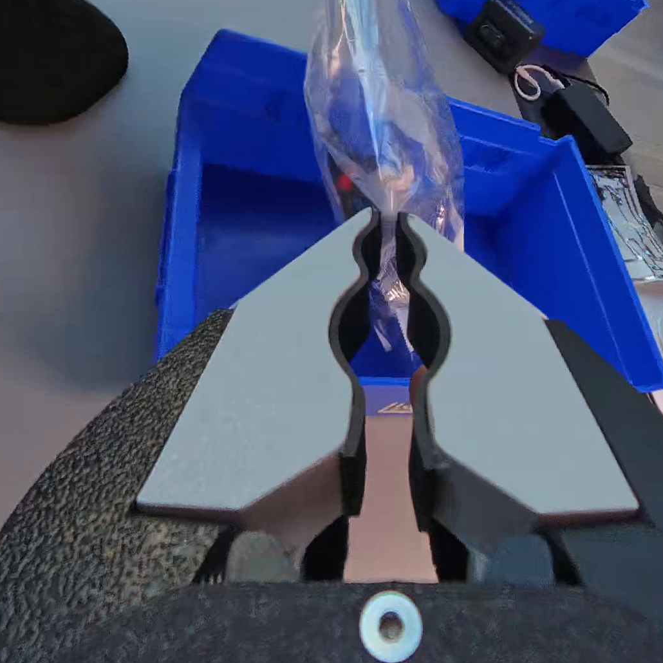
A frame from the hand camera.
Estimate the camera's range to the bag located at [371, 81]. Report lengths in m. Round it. 0.14 m
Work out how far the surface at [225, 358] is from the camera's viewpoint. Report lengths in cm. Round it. 9 cm
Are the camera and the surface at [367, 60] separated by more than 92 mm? Yes
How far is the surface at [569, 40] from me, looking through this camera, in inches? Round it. 25 in
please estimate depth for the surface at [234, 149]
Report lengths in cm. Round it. 37 cm
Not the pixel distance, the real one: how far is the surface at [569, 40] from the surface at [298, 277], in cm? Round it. 75 cm
